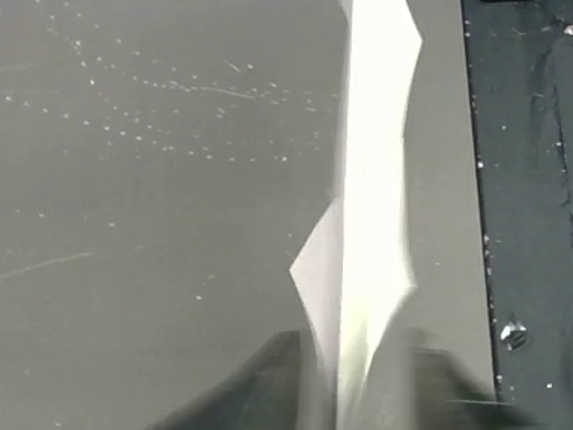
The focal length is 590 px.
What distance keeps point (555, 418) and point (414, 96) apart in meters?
0.364

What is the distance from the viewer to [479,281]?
38.2 cm

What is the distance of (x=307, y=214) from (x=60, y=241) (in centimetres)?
16.6

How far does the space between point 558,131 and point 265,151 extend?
0.208 meters

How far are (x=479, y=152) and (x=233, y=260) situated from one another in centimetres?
18.6

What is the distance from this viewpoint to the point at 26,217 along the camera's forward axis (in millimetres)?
417

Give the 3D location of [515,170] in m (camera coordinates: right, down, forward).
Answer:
(0.159, -0.031, 0.399)

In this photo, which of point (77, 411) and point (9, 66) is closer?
point (77, 411)

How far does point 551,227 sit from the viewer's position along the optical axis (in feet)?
1.262

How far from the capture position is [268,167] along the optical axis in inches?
16.37

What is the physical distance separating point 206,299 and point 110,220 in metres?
0.086

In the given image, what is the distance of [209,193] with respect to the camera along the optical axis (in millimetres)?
413

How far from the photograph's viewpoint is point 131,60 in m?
0.447

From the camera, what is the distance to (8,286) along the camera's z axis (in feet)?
1.324

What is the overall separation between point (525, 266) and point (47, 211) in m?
0.325

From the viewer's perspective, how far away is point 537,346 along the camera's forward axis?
0.363 m

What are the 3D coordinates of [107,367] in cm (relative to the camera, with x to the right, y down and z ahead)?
(-11.4, 9.8, 38.3)

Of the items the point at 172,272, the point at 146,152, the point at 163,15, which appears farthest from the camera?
the point at 163,15

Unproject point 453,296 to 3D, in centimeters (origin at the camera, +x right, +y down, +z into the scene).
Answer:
(11.1, 5.4, 38.0)

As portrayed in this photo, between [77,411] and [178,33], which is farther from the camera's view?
[178,33]

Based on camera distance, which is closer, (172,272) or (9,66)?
(172,272)

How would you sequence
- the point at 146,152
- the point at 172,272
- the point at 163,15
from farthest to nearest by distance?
the point at 163,15 > the point at 146,152 > the point at 172,272

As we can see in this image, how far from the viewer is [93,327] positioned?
1.285 ft
